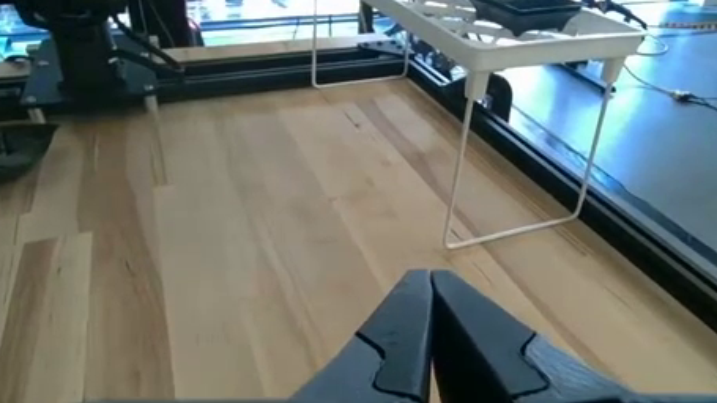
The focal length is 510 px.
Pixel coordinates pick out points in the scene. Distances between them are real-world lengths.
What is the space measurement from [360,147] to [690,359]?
0.325 m

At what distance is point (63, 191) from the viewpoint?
0.427 meters

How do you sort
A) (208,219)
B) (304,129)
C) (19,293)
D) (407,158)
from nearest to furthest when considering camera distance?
(19,293), (208,219), (407,158), (304,129)

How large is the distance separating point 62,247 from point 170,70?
29.2 cm

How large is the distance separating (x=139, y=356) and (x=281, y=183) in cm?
19.4

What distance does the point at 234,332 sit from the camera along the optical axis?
0.309 m

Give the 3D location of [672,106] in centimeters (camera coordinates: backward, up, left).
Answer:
(-279.4, 54.2, -178.1)

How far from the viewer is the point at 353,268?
359 mm

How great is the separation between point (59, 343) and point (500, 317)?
29.9cm

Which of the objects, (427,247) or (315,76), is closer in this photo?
(427,247)

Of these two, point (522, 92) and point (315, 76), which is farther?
point (522, 92)

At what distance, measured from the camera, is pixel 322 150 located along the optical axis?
0.499 m

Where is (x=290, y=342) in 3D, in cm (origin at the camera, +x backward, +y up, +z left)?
(-30.4, -8.3, 4.0)

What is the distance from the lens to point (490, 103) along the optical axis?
0.580 meters

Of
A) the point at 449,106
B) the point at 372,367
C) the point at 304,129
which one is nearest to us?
the point at 372,367

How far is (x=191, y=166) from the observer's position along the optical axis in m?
0.467

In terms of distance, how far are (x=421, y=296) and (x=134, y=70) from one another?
573 mm

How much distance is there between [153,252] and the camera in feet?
1.205

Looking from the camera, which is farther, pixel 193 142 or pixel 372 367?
pixel 193 142

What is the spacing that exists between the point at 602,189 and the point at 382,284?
21.4 centimetres

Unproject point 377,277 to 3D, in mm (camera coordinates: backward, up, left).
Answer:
(-351, -52, -13)

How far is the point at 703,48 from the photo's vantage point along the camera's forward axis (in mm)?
3666

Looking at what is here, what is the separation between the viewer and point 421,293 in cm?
9.1
